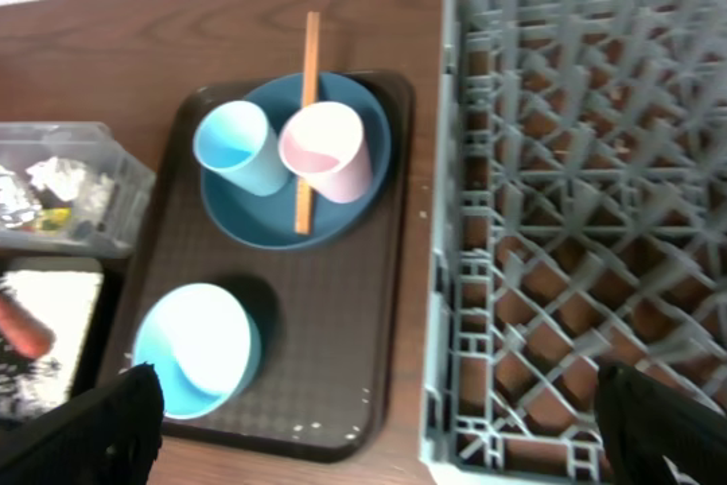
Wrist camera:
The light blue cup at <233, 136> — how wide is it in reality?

around 7.1 cm

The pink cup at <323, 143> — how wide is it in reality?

around 9.3 cm

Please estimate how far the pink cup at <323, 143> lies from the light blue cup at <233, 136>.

around 9.8 cm

